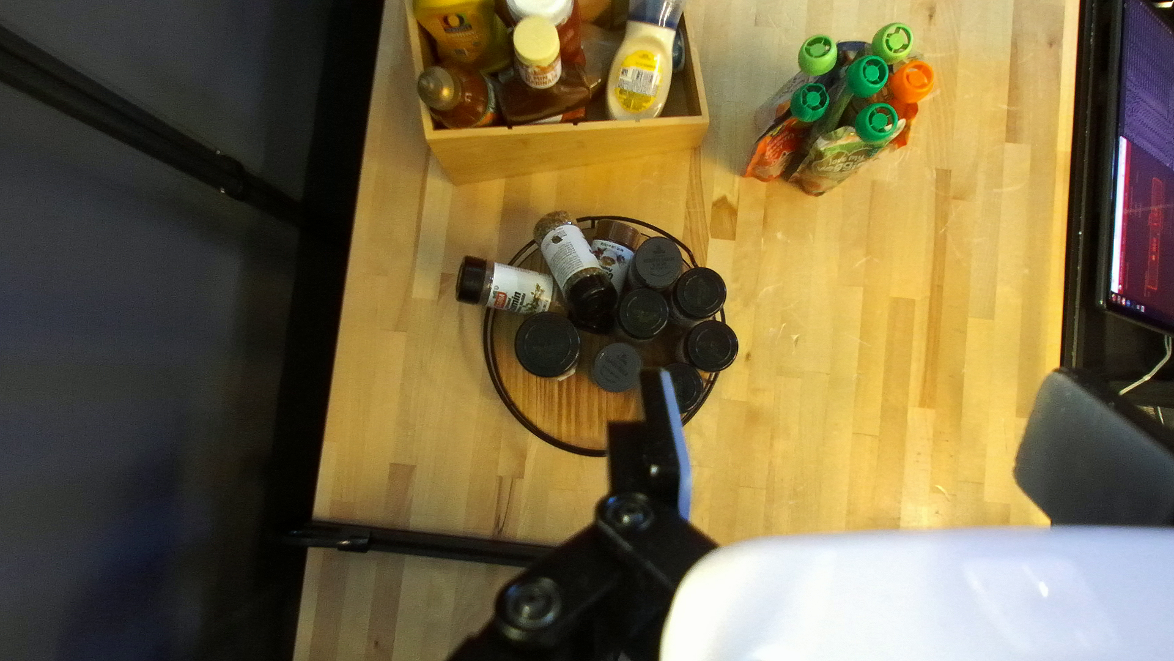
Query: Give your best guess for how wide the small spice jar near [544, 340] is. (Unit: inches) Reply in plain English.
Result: About 2.1 inches, judging by the image.
